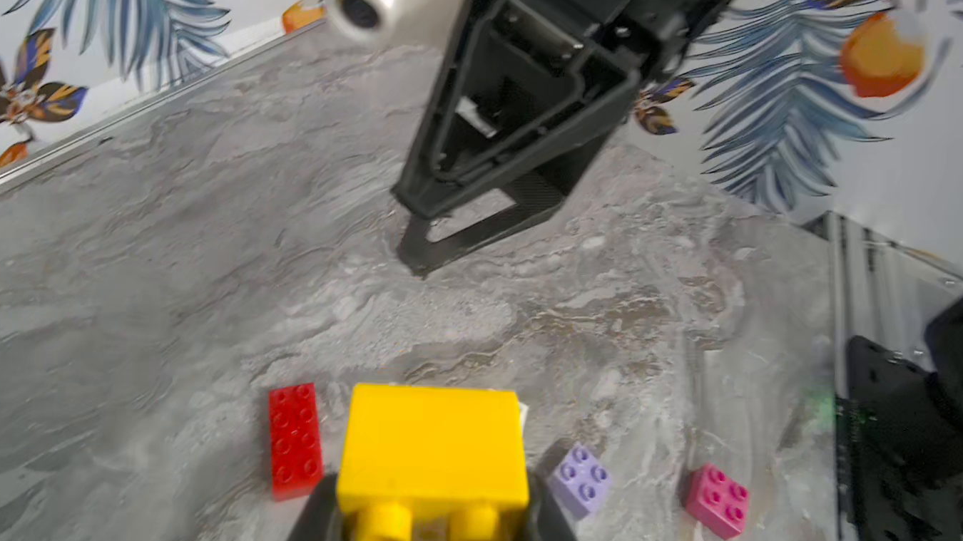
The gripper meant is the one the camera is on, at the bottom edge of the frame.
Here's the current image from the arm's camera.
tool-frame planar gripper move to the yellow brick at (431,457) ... 0.1 cm to the left; 1.7 cm up
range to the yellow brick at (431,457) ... 8.5 cm
